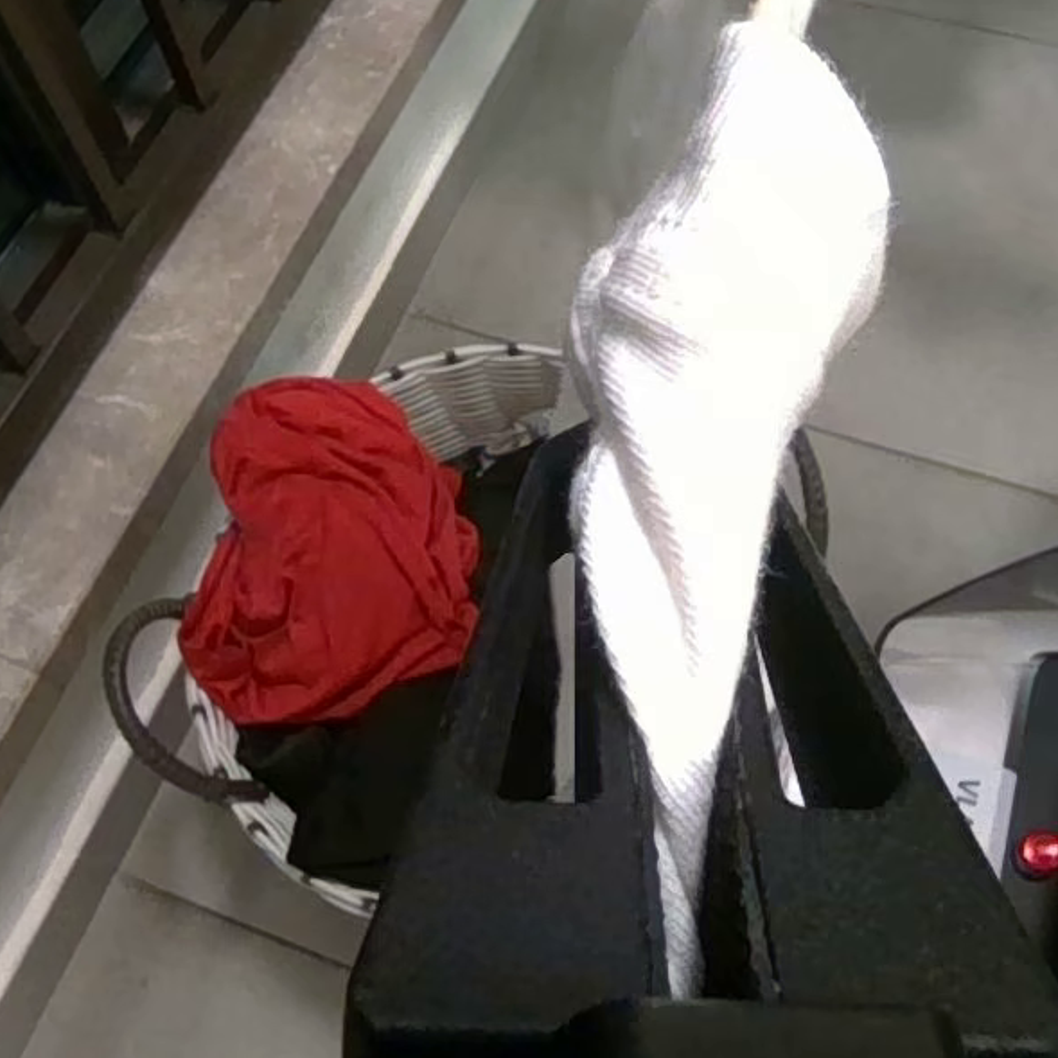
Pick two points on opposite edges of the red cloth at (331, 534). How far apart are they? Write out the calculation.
Real size ≈ 20.3 cm
Edges: (322, 718), (340, 381)
Apparent size = √((340 - 322)² + (718 - 381)²) = 337 px
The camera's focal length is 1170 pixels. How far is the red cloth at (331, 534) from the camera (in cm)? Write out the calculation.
Distance from the camera = focal length · real size / apparent size = 1170 · 20.3 / 337 = 70.5 cm
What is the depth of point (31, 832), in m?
0.79
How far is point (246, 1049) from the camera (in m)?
0.86
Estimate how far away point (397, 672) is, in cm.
65.6
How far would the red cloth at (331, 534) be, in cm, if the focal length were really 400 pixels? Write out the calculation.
Distance from the camera = focal length · real size / apparent size = 400 · 20.3 / 337 = 24.1 cm
